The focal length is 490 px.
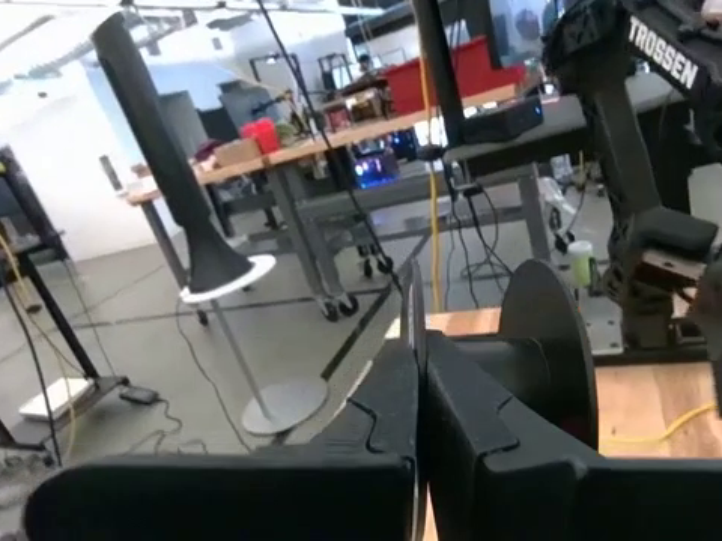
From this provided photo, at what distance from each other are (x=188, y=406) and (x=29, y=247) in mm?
1035

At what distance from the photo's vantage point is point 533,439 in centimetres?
6.1

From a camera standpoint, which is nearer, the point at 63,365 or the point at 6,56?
the point at 63,365

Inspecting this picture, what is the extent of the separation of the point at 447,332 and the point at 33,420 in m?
2.558

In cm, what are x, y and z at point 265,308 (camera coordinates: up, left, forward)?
(-25.4, 62.8, 323.4)

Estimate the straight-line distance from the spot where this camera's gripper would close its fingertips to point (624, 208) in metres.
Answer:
0.510

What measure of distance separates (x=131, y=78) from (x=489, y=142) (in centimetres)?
125.1

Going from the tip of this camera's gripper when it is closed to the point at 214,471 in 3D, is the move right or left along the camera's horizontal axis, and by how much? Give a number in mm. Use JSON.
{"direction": "left", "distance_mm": 23}

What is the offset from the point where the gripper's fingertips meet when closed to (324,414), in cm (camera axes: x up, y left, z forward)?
(-55.6, 16.0, 184.3)

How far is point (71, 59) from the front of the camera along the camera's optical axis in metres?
4.995

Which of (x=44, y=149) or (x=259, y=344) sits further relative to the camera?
(x=44, y=149)

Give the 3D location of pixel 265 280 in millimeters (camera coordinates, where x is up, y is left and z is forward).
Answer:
(-76, 732, 3777)

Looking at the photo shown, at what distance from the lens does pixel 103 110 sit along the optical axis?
514.4 cm

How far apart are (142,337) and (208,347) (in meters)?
0.841

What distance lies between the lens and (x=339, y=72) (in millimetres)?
4863

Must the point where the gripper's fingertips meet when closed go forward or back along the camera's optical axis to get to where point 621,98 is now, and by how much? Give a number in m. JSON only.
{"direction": "forward", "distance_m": 0.399}

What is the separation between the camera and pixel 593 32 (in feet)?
1.513

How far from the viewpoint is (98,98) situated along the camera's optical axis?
5.114m

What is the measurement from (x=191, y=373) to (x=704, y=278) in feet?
9.013

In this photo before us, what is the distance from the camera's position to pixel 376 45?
5.152 meters

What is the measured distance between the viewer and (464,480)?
0.067 m

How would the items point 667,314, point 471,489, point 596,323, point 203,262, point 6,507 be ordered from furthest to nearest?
point 6,507 > point 203,262 > point 596,323 > point 667,314 > point 471,489

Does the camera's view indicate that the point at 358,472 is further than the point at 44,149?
No

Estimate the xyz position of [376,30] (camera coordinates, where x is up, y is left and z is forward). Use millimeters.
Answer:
(2522, -168, 5125)

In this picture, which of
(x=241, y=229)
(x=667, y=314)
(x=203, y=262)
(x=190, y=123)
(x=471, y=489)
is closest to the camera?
(x=471, y=489)

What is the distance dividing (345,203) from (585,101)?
1984 mm

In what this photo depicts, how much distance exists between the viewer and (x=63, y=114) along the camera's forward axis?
5.113 metres
